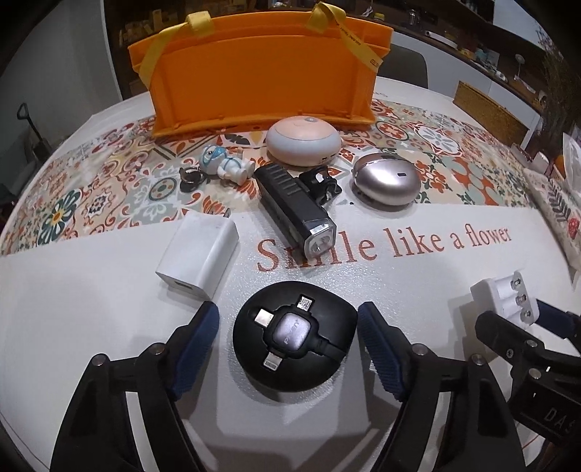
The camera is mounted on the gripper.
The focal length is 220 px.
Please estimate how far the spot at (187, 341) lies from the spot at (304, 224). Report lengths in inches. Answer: approximately 3.3 in
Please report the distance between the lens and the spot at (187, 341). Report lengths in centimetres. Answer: approximately 7.8 cm
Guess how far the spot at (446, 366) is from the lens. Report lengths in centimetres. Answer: approximately 6.0 cm
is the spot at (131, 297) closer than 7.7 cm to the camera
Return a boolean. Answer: false
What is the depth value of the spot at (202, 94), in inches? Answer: approximately 7.8 in
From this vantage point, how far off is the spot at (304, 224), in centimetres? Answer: approximately 12.3 cm
